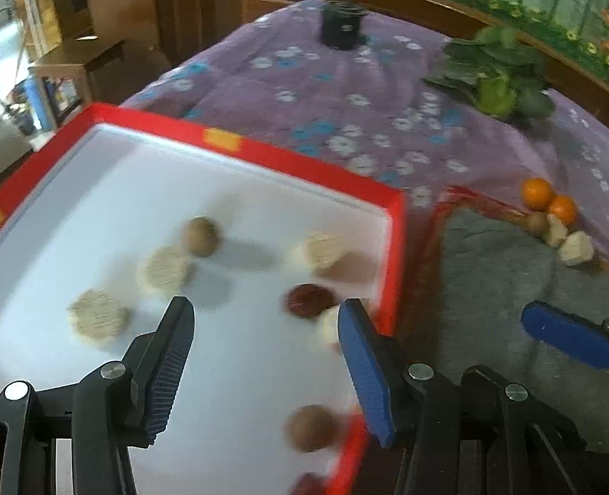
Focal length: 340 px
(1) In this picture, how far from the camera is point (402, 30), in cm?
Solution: About 51.2 centimetres from the camera.
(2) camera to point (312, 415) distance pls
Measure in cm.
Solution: Its depth is about 14.2 centimetres.
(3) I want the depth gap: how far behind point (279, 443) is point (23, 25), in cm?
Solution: I'd say 97.6 centimetres.
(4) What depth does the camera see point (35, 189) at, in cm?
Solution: That's 19.4 centimetres.
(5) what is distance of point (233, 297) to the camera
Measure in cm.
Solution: The depth is 18.6 centimetres.
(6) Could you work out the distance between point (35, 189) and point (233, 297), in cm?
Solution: Best guess: 17.5 centimetres.
